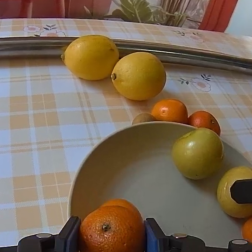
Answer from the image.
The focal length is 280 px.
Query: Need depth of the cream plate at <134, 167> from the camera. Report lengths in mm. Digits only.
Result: 246
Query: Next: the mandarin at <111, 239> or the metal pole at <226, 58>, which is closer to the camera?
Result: mandarin
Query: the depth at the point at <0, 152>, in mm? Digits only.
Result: 230
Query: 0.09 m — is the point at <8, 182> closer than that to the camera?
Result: no
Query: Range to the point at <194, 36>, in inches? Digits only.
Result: 20.4
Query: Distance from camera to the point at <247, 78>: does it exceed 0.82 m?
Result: no
